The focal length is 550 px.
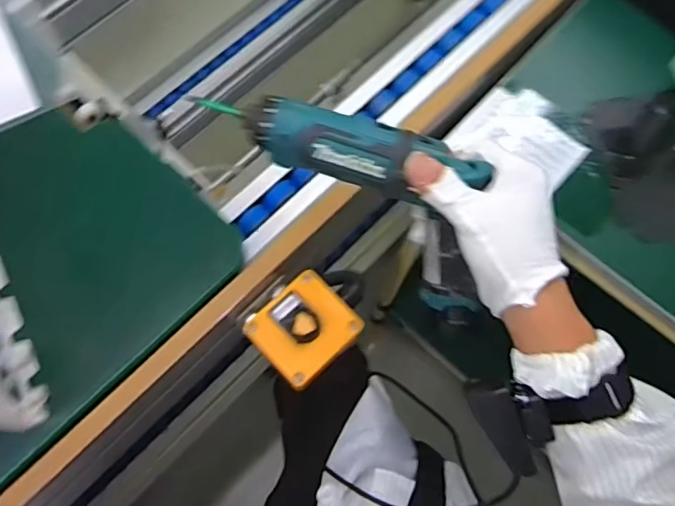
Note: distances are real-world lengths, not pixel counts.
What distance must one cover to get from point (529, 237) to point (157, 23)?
159.7 cm

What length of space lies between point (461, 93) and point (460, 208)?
10.95 inches

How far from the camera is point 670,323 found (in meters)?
0.551

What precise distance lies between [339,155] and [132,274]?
0.797 feet

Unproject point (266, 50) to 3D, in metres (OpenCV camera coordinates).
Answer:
(-0.145, -0.407, 1.111)

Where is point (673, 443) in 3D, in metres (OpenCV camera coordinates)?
(0.214, 0.123, 0.369)

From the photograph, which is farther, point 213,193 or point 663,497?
point 213,193

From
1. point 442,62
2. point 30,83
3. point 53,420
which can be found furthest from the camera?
point 442,62

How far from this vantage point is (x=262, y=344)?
0.468 m

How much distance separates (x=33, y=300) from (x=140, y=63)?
1.278 m

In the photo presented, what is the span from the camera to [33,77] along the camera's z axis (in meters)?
0.548

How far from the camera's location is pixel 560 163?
0.590 metres

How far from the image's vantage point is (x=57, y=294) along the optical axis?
1.575 ft

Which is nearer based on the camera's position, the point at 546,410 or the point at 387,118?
the point at 546,410

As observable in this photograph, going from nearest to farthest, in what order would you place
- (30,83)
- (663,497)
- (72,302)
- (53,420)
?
(663,497) → (53,420) → (72,302) → (30,83)

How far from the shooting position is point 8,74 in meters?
0.559

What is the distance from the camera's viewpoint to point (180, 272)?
0.499m

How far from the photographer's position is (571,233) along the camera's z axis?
583 mm

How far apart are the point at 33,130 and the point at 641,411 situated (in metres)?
0.552

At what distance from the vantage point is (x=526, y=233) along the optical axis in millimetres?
368

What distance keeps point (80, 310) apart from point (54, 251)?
0.061 meters

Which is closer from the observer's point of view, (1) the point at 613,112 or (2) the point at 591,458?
(2) the point at 591,458

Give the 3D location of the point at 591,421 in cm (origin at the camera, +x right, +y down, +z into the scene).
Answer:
(16.1, 10.8, 36.4)
